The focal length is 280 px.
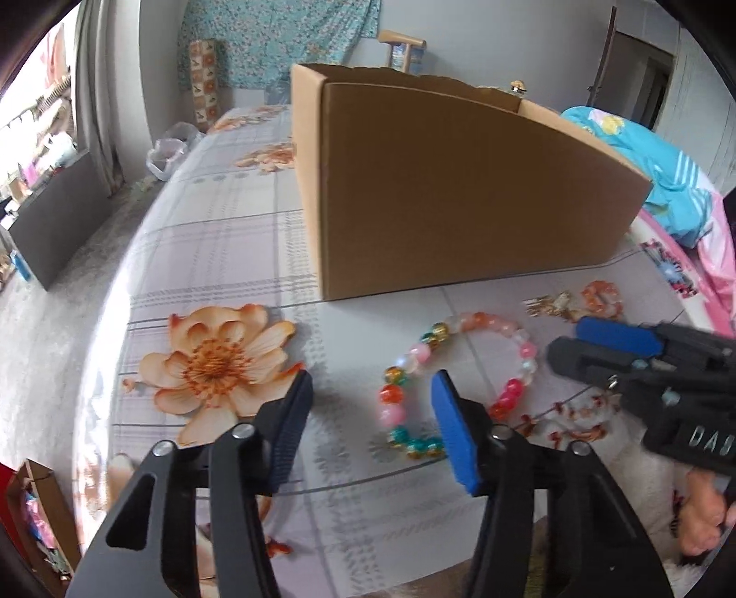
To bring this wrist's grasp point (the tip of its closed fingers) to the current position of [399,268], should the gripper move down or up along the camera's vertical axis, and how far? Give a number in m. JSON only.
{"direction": "up", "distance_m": 0.058}

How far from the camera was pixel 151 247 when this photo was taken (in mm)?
173

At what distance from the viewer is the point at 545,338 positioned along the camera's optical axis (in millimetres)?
163

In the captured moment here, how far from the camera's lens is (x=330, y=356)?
5.54 inches

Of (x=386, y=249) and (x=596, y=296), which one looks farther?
(x=596, y=296)

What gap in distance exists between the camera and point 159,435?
0.097 meters

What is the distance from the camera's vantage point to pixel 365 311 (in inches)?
6.34

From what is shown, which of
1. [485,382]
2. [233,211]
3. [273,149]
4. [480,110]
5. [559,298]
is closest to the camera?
[480,110]

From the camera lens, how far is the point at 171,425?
102mm

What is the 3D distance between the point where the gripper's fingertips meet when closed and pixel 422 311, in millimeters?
58

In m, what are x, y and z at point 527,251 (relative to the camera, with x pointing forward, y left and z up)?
(0.171, -0.110, 0.041)

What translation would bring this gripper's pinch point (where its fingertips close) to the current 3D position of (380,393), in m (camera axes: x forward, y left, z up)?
(0.001, -0.006, -0.005)

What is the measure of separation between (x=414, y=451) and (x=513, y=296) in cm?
13.0

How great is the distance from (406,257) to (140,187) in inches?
67.99

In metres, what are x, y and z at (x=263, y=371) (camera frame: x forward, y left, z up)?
(0.130, 0.052, -0.030)

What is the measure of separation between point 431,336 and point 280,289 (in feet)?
0.301

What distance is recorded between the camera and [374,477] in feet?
0.350

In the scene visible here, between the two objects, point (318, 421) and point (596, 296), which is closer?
point (318, 421)

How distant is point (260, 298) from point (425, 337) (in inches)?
3.83

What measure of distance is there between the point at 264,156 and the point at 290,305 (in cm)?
23.6

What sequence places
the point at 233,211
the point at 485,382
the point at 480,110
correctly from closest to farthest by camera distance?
1. the point at 480,110
2. the point at 485,382
3. the point at 233,211

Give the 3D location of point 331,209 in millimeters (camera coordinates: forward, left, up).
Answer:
(112, 15, 42)

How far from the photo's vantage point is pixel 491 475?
2.46 inches

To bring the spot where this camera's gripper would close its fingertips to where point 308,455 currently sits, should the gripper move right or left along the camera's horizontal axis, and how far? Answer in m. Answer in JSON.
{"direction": "left", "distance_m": 0.026}

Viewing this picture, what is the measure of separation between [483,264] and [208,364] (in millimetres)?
172

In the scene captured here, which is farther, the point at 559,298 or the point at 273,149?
the point at 273,149

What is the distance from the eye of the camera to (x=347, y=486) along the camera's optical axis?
103 millimetres
